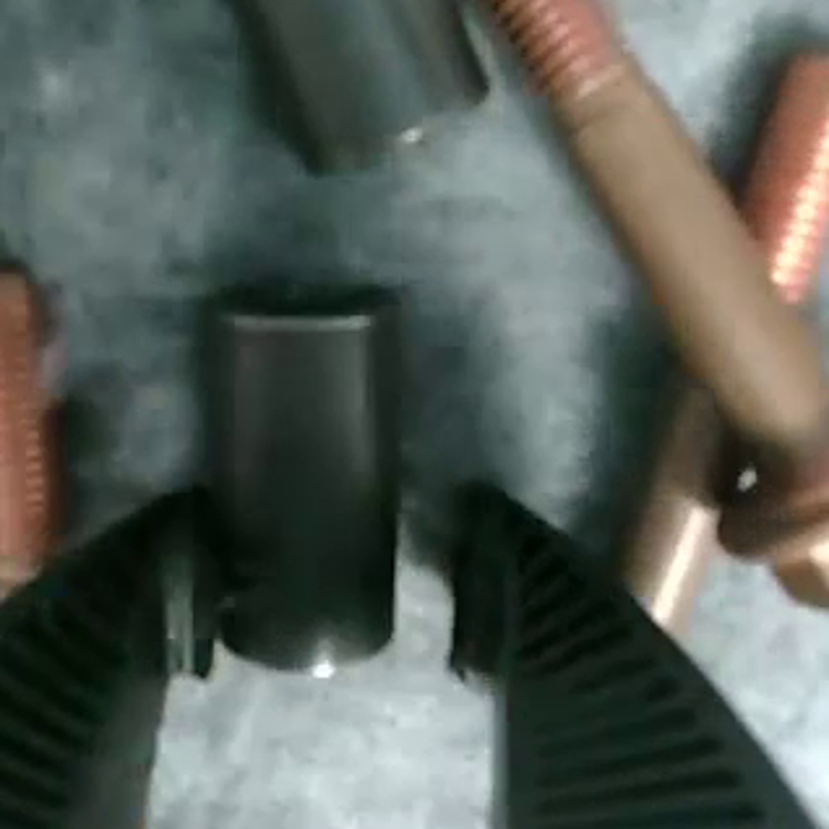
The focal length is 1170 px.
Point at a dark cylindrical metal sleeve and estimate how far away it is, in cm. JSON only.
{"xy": [303, 371], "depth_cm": 10.4}
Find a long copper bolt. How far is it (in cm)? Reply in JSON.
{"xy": [812, 142], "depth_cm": 9.5}
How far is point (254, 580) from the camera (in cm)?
11.1
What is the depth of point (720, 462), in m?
0.107
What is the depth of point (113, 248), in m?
0.107
